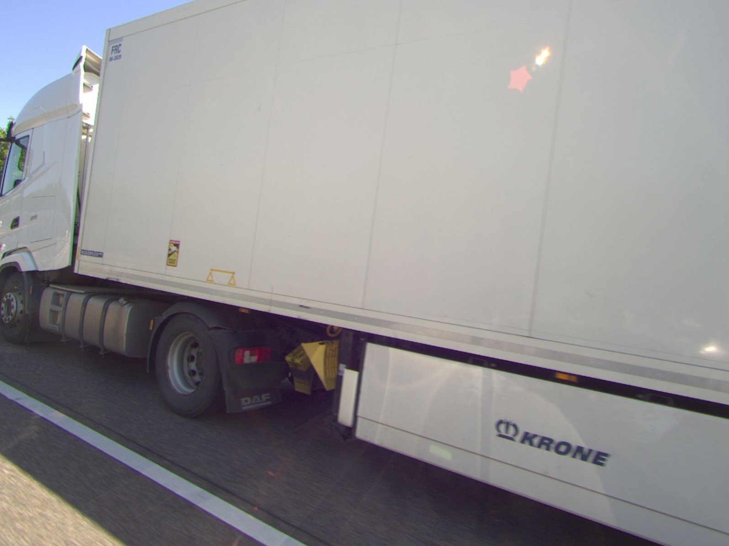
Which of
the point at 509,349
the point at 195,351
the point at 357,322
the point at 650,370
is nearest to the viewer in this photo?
the point at 650,370

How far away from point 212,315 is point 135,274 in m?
1.06

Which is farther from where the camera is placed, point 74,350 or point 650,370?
point 74,350

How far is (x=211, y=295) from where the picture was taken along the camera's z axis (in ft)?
13.8

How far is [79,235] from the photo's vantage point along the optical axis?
18.7ft

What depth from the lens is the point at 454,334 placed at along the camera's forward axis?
284 centimetres

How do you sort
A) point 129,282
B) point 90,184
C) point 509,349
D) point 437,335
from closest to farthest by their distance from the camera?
point 509,349
point 437,335
point 129,282
point 90,184

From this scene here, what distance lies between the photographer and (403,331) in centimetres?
303

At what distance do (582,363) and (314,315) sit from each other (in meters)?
1.94

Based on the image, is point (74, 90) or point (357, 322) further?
point (74, 90)

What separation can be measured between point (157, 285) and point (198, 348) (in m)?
0.73

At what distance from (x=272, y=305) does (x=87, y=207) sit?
3.39 metres

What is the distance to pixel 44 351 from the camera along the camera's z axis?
6.05 m

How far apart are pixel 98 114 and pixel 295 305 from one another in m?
3.98

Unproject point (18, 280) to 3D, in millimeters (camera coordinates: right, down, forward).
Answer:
(-4873, 105, 6643)

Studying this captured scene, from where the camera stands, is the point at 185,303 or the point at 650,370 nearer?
the point at 650,370

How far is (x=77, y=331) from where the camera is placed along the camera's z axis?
5.65 meters

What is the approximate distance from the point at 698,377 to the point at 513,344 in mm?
909

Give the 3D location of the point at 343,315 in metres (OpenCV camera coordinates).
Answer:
(-0.15, 0.30, 3.33)

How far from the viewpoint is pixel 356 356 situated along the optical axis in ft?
13.0

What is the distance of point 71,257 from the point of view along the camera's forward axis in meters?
5.80

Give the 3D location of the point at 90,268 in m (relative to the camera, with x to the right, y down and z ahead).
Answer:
(-3.23, -0.04, 5.52)

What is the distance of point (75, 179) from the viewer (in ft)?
19.1
